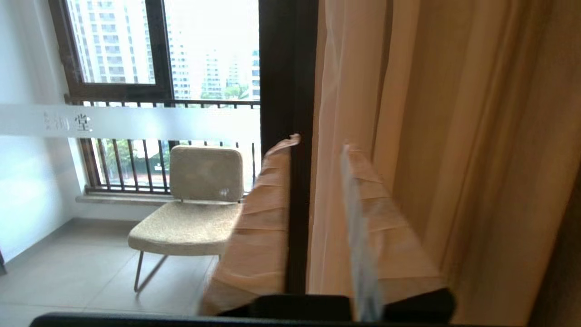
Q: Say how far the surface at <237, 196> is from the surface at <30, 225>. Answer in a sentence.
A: The Euclidean distance from the surface at <237, 196> to the surface at <30, 225> measures 1.38m.
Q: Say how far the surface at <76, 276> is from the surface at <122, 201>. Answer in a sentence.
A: The Euclidean distance from the surface at <76, 276> to the surface at <122, 201> measures 0.57m.
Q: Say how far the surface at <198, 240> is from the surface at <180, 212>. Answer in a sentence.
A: The Euclidean distance from the surface at <198, 240> to the surface at <180, 212> measures 0.35m.
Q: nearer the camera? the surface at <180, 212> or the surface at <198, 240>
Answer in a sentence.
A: When the surface at <180, 212> and the surface at <198, 240> are compared by distance to the camera, the closer is the surface at <198, 240>.
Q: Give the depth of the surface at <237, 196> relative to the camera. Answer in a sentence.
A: The surface at <237, 196> has a depth from the camera of 1.83m.
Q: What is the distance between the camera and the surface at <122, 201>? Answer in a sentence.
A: Looking through the camera, the surface at <122, 201> is about 2.17m away.
